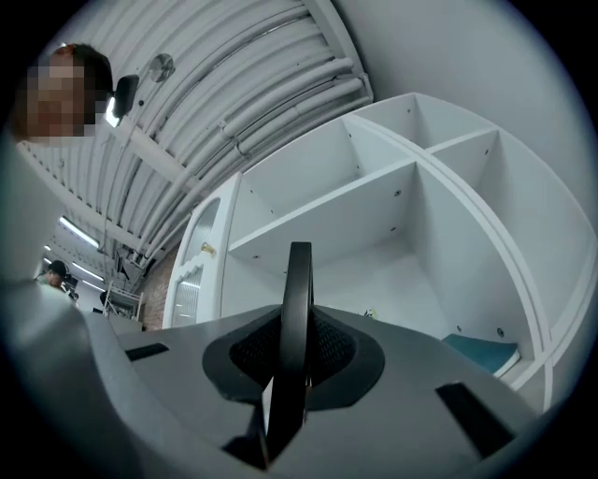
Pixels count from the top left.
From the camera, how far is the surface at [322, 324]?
8.1 centimetres
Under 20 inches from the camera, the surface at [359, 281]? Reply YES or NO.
YES
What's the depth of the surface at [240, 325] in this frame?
6.8 centimetres
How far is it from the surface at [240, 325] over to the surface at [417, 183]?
30.0 centimetres
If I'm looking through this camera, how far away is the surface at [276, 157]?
43.6 centimetres
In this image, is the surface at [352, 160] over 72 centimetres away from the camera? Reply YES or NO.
NO
